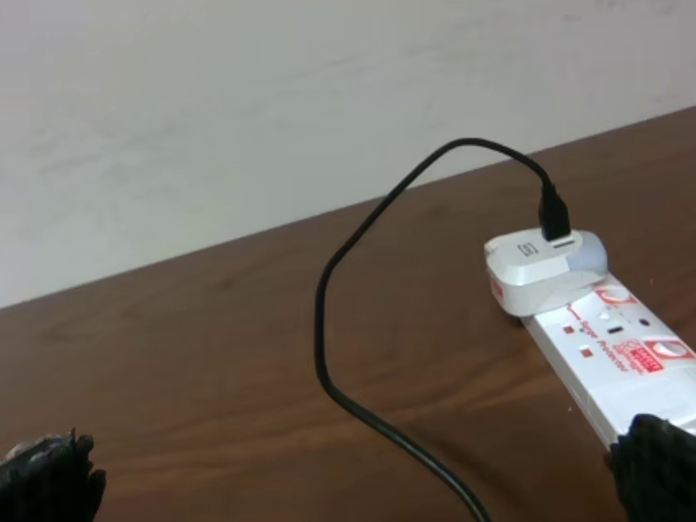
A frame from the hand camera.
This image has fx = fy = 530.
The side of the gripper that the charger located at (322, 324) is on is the left.
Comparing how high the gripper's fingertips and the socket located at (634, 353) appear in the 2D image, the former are lower.
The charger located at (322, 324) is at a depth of 415 mm.
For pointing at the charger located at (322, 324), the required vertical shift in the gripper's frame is down.
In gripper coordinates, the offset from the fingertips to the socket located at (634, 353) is 150 mm to the right, 75 mm down and 161 mm forward.
